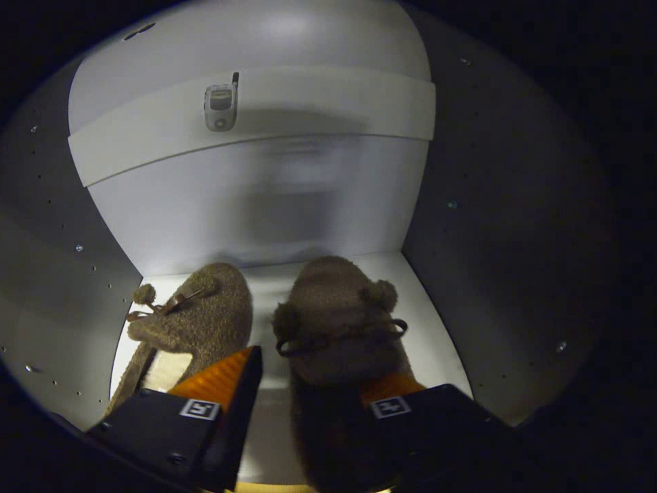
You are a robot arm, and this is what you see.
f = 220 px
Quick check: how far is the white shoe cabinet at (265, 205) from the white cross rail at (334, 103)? 4.3 inches.
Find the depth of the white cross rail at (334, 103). 5.0 inches.
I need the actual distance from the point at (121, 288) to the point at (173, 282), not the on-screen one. 2.8 inches.
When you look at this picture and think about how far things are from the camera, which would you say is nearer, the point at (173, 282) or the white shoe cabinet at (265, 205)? The white shoe cabinet at (265, 205).
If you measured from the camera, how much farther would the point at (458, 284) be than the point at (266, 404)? 1.8 inches.
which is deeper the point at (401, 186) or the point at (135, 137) The point at (401, 186).
